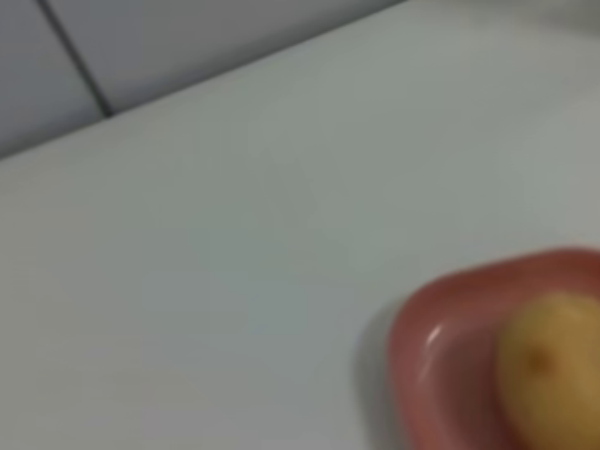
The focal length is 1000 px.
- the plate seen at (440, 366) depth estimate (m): 0.47
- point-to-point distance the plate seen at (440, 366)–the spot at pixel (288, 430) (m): 0.08
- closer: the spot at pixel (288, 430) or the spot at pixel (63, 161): spot at pixel (288, 430)
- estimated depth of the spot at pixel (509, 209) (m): 0.52
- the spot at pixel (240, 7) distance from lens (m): 0.58
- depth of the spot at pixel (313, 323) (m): 0.50
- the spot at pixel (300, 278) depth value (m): 0.51
